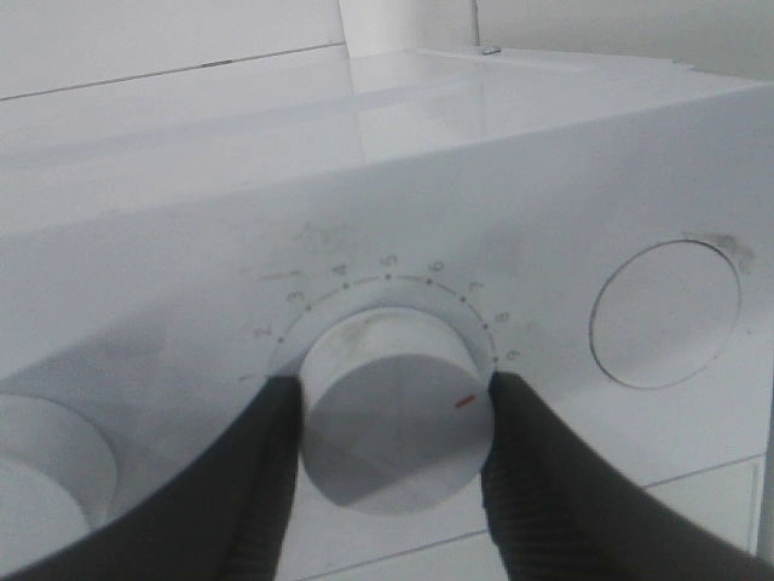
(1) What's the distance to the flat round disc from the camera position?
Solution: around 14.1 centimeters
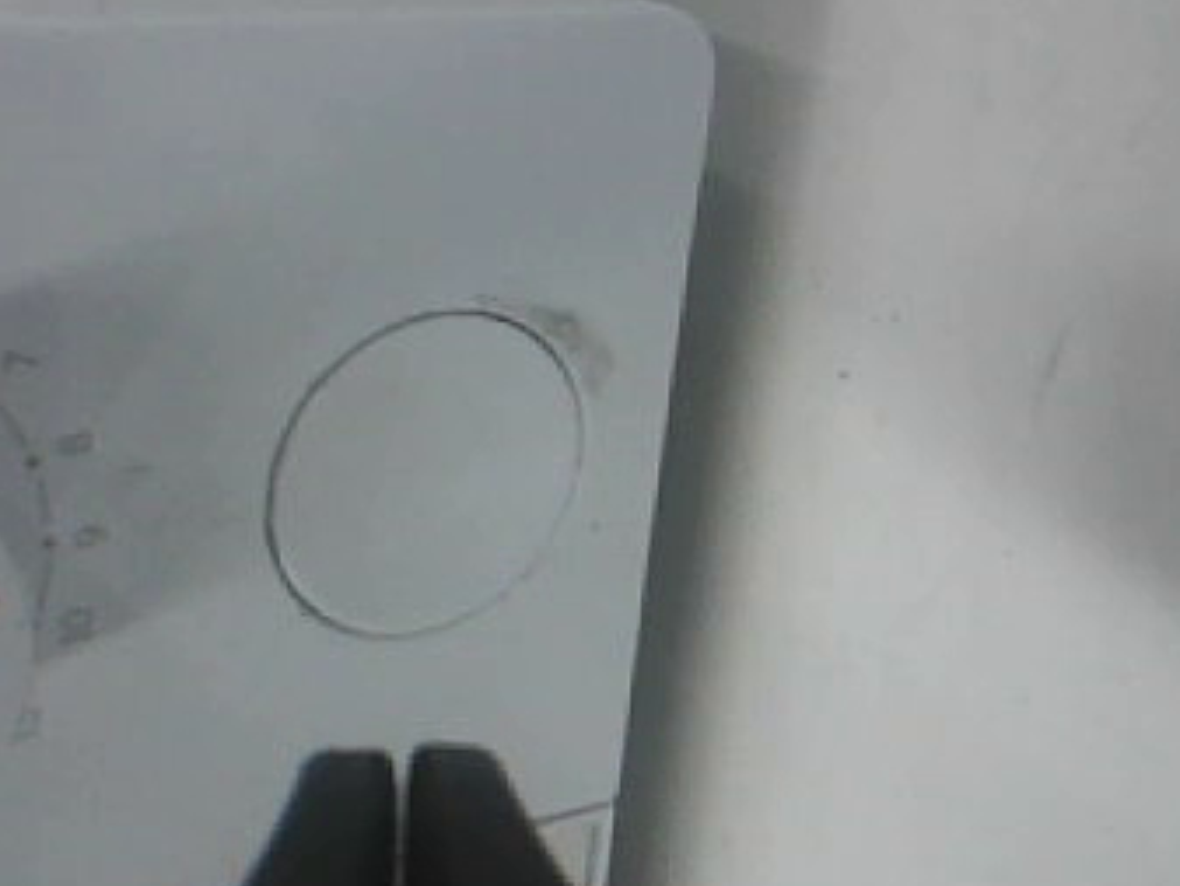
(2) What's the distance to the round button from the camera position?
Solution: around 18.4 centimeters
